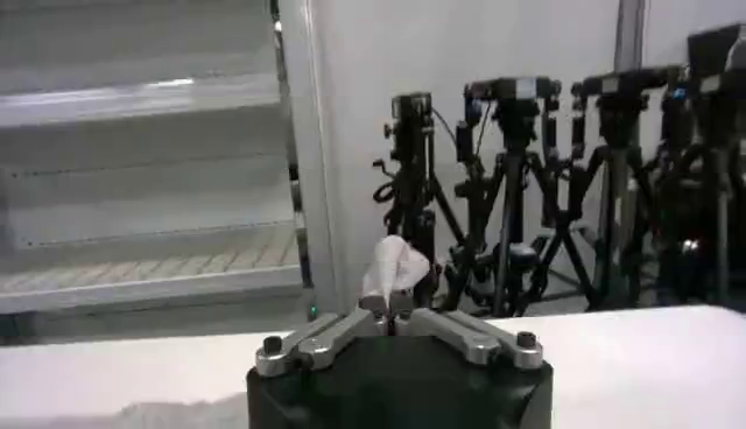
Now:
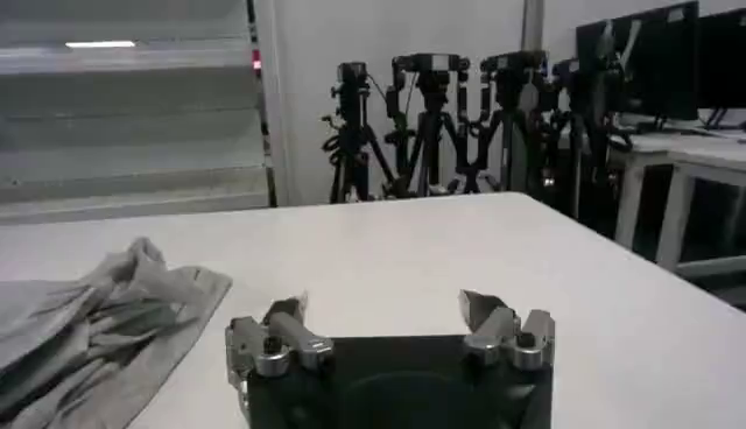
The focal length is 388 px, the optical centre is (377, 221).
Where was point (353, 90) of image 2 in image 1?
[414, 129]
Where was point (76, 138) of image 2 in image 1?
[93, 192]
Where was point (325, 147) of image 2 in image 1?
[376, 197]
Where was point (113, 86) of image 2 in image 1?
[133, 133]
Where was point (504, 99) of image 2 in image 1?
[611, 132]
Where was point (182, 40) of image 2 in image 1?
[210, 76]
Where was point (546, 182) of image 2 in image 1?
[685, 245]
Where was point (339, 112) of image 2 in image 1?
[395, 157]
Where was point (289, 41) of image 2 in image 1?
[334, 72]
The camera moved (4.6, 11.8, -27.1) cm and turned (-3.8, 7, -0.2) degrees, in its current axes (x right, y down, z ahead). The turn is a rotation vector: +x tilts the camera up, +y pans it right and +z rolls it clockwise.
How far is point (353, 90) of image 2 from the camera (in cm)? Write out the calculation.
Match in image 1: (414, 129)
Lens distortion: small
Without the rotation = (414, 129) rotated by (3.8, -7, 0.2) degrees = (367, 102)
Disparity in x = 367 - 353 = 14 px
Pixels from centre = 367 - 377 = -10 px
Depth = (focal length * move right - pixels from centre * move ahead) / disparity = (388 * 4.6 - (-10) * (-27.1)) / 14 = (1784.8 - 271) / 14 = 1513.8 / 14 = 108.1 cm
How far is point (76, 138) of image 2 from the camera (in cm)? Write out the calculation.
Match in image 1: (93, 192)
Lens distortion: small
Without the rotation = (93, 192) rotated by (3.8, -7, 0.2) degrees = (10, 160)
Disparity in x = 10 - 76 = -66 px
Pixels from centre = 10 - 377 = -367 px
Depth = (focal length * move right - pixels from centre * move ahead) / disparity = (388 * 4.6 - (-367) * (-27.1)) / (-66) = (1784.8 - 9945.7) / (-66) = -8160.9 / (-66) = 123.6 cm
